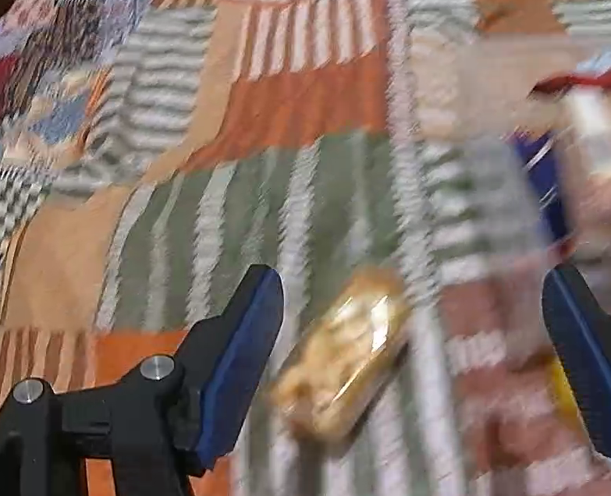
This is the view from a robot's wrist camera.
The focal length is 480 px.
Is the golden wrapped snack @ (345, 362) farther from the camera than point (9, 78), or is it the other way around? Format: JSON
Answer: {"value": "point (9, 78)"}
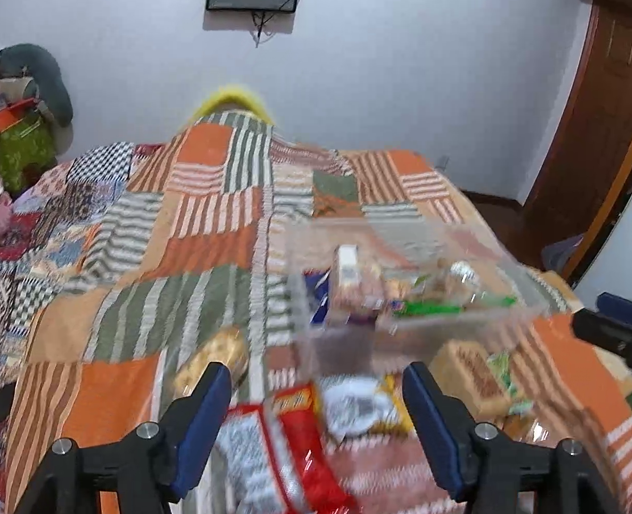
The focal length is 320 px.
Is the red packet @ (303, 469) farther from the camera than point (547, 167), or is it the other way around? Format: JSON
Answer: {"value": "point (547, 167)"}
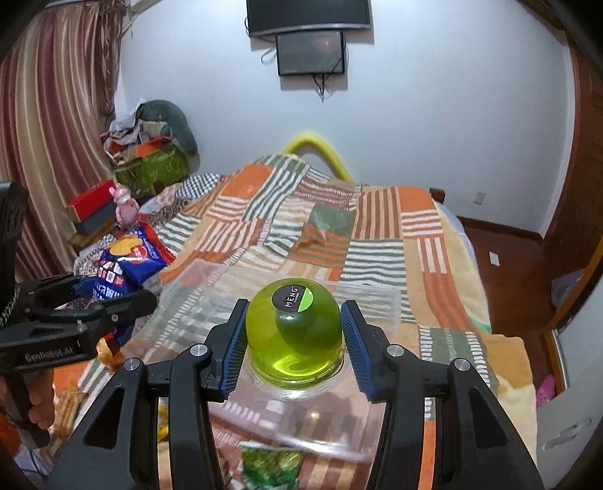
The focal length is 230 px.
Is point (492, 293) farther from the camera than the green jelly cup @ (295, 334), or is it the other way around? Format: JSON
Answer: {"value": "point (492, 293)"}
